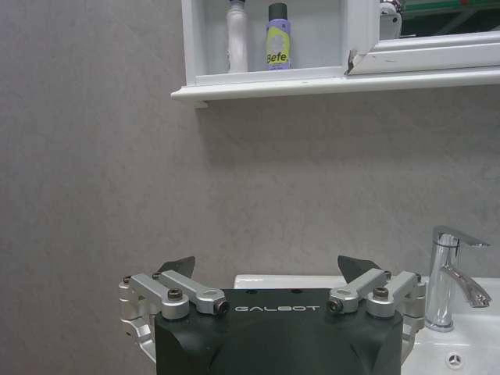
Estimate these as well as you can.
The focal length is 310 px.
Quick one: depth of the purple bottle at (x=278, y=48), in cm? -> roughly 54.2 centimeters
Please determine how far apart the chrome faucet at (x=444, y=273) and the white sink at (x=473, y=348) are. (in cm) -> roughly 13.3 centimeters
